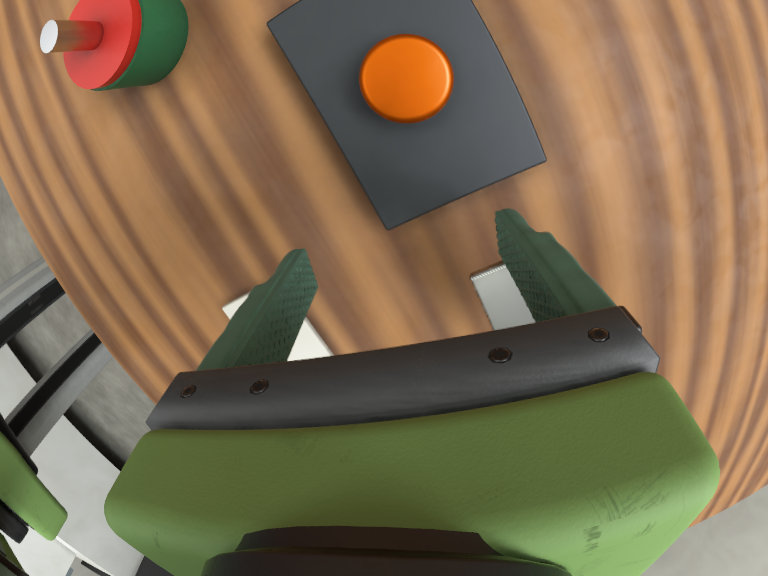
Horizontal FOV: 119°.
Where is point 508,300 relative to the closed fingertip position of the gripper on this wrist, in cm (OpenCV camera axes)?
(5.6, 2.6, 0.1)

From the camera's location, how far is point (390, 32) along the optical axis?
0.15 meters

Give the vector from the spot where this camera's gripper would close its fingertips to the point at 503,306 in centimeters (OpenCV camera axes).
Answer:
(5.4, 2.9, 0.4)

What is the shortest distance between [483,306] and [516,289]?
0.02 m

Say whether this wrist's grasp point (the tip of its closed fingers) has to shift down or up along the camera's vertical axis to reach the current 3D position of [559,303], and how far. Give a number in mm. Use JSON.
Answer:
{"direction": "down", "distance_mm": 23}

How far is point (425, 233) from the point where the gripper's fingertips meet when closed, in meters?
0.05

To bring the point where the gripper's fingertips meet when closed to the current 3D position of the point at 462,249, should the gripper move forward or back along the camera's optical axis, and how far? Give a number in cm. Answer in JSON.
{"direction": "forward", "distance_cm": 4.6}

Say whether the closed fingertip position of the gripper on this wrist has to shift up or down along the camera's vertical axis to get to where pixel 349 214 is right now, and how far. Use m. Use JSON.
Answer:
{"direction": "up", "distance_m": 0.027}

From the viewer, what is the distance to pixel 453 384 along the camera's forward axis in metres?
0.06

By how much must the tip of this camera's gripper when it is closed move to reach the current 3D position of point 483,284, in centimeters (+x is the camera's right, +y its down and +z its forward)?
(4.1, 1.7, -0.1)

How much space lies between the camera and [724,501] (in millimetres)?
395

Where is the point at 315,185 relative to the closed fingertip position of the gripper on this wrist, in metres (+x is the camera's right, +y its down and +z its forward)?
(-0.052, -0.045, 0.036)

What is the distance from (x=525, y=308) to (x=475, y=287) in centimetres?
3.1

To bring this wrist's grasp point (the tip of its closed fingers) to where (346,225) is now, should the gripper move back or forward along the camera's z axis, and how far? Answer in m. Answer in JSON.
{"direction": "forward", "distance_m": 0.047}

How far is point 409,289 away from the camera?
0.25 meters

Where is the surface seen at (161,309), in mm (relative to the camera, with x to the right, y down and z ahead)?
(-198, 19, 287)

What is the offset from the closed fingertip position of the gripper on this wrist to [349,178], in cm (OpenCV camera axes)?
(-3.0, -4.7, 3.2)

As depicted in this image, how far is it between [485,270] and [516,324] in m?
0.04

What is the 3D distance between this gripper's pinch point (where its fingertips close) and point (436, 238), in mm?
52

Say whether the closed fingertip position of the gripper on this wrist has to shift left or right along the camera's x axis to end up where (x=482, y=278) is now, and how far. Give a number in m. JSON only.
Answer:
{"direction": "right", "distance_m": 0.040}
